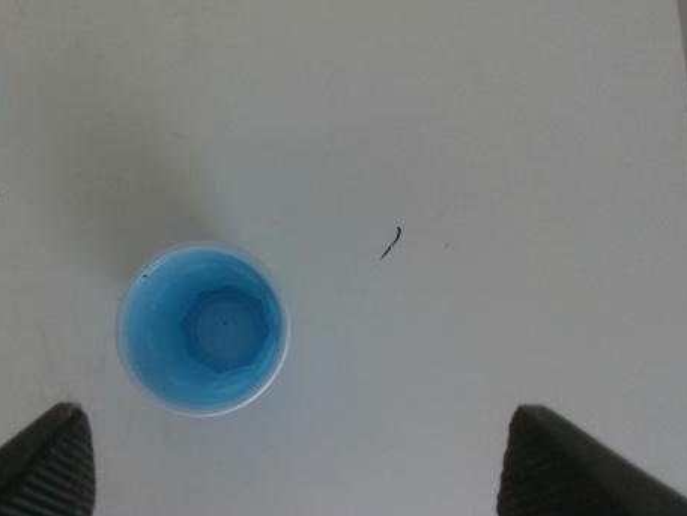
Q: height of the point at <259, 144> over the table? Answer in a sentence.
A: Its height is 0 mm.
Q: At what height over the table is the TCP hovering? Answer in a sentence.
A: The tips are 235 mm up.
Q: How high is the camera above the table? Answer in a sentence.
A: It's 356 mm up.
